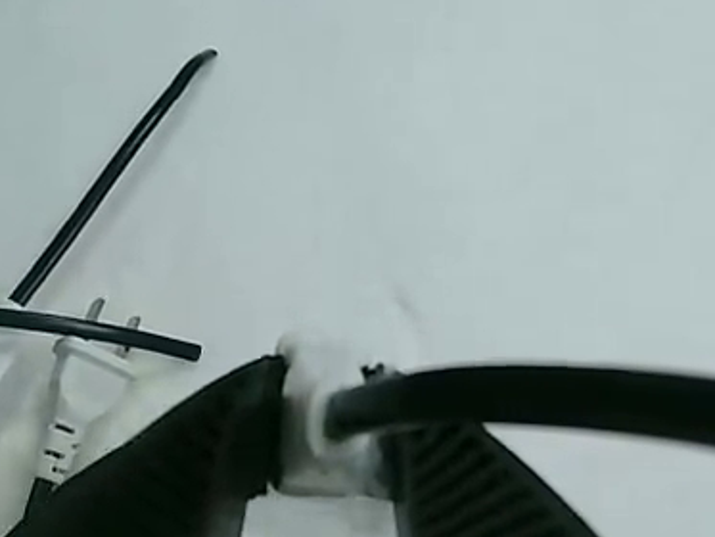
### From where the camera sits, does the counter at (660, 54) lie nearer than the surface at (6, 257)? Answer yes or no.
no

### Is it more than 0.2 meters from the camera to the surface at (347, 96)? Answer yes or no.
yes

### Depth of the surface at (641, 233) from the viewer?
Roughly 27.7 centimeters from the viewpoint.

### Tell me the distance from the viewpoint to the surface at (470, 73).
Looks like 31.0 centimeters.

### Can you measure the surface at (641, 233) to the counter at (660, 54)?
Looks like 7.8 centimeters.

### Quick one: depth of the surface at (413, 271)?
About 26.9 centimeters.

